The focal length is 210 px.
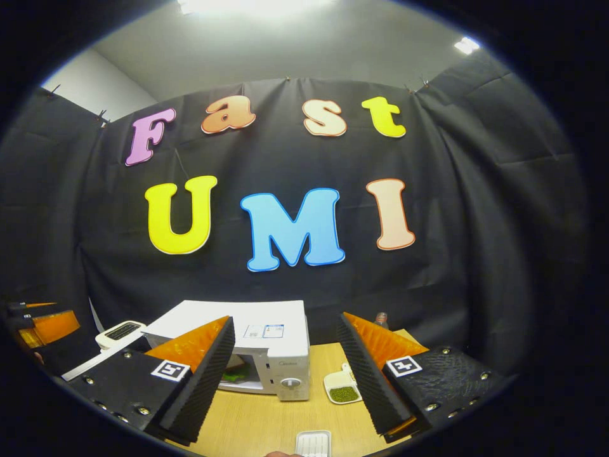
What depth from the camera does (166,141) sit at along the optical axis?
622mm

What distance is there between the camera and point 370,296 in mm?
688

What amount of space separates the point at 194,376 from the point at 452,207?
94.2 cm

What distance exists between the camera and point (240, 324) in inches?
16.87

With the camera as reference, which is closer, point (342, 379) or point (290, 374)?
point (290, 374)

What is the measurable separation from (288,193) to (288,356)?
55.5 cm

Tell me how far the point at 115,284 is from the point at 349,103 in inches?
53.06

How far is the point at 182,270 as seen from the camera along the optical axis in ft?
2.044

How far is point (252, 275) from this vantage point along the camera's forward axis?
0.660m

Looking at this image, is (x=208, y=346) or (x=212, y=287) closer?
(x=208, y=346)

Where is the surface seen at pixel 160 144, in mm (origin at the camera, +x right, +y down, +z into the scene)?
(-587, -409, 616)

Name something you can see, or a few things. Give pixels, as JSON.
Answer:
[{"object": "ribbed white tray", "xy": [313, 442]}]

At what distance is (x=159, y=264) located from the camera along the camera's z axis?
60.8cm

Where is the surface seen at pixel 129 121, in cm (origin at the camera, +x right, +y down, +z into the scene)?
(-83.9, -62.5, 57.2)

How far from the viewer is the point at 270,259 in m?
0.668

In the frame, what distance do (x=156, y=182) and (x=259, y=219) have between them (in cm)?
45.5

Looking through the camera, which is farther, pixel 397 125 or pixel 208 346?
pixel 397 125

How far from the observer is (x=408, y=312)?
2.242ft
